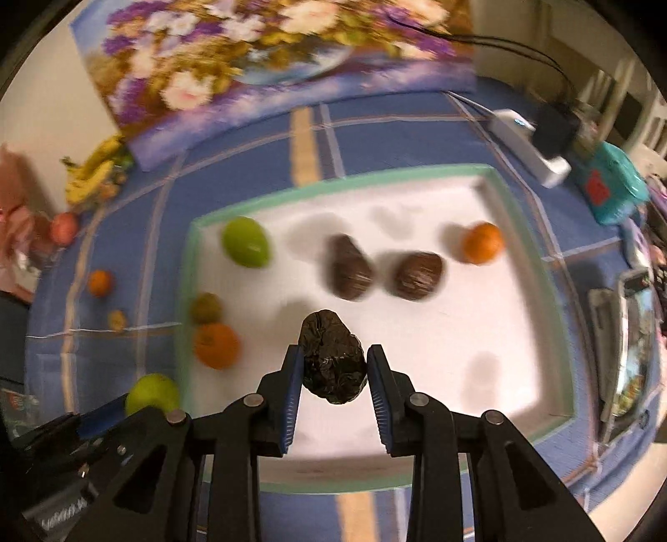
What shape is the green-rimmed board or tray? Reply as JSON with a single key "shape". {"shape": "rectangular"}
Which has the larger distance to the camera, the dark wrinkled fruit at (x=332, y=365) or pixel (x=394, y=348)? Pixel (x=394, y=348)
I'd like the distance from the camera to the white power strip at (x=530, y=150). In centimetres, please. 19.9 centimetres
How far off is the tray at (x=188, y=292) from whoever took this picture? In centimetres, please. 20.3 centimetres
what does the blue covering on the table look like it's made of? It looks like woven fabric.
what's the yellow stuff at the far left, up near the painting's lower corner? It's a bunch of bananas.
